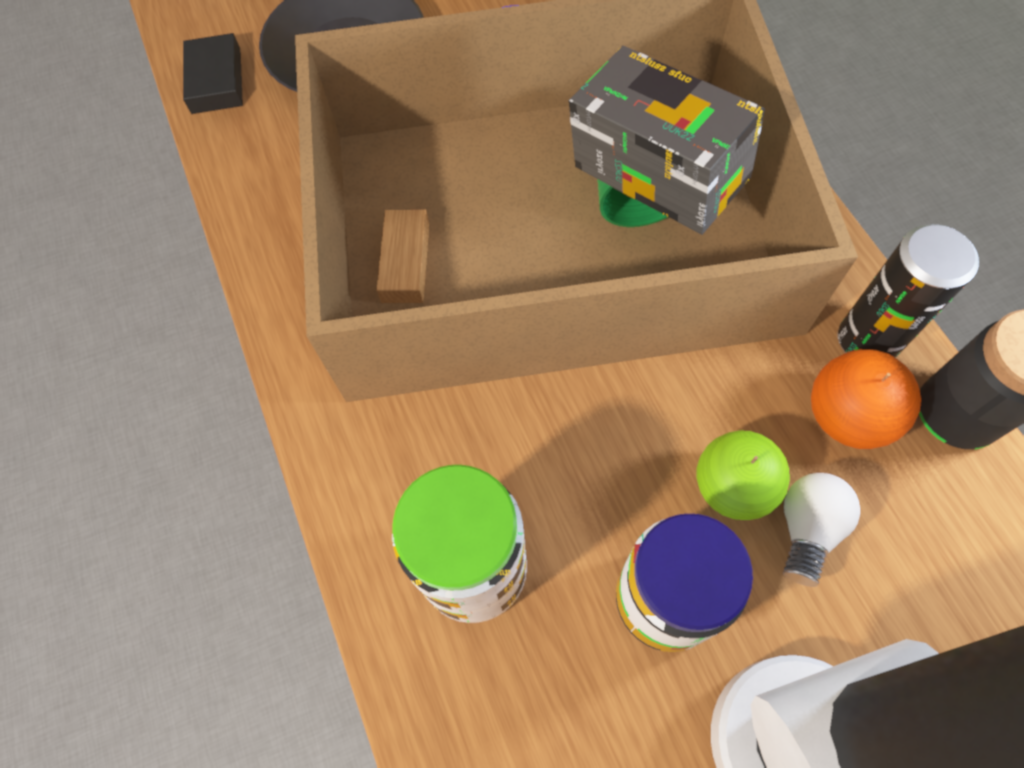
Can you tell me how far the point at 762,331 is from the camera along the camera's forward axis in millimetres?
641

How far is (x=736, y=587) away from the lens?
461 millimetres

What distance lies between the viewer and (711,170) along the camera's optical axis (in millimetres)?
532

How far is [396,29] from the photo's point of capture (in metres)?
0.662

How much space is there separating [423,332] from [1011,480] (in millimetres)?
475

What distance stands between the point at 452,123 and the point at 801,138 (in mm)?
341

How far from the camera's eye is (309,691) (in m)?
1.280

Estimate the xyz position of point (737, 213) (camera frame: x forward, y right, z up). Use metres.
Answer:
(0.711, 0.210, 0.159)

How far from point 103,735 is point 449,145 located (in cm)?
114.4

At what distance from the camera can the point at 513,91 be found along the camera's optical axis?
0.744 m

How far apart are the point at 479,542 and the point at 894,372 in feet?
1.116

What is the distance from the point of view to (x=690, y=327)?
24.21 inches

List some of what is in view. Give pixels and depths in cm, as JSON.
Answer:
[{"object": "bulb", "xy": [817, 523], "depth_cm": 54.8}]

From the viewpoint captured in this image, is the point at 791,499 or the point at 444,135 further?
the point at 444,135

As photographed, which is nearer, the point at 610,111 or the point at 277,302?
the point at 610,111

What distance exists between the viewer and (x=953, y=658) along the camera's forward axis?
0.901 ft

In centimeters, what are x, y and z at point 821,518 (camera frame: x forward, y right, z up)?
(54.7, 22.2, -9.6)

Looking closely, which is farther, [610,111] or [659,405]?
[659,405]
